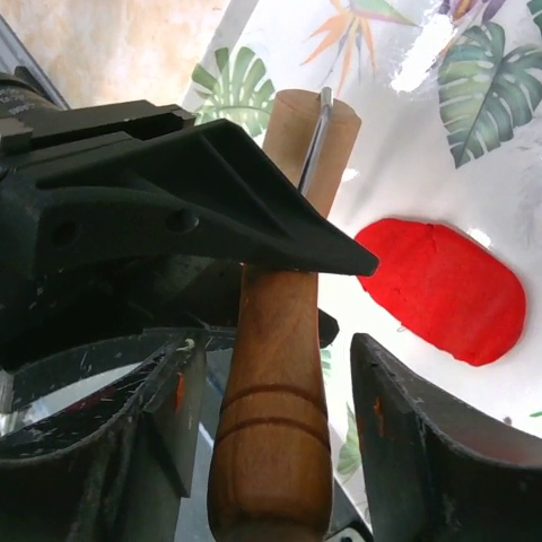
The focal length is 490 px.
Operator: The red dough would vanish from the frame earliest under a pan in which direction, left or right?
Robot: left
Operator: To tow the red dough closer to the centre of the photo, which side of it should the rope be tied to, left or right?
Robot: left
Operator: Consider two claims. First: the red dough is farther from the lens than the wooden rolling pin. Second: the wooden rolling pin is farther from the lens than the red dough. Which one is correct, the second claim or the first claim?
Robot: the first claim
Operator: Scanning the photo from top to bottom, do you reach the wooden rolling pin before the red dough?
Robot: no
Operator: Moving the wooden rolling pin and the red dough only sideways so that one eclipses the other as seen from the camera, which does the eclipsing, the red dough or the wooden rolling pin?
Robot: the wooden rolling pin
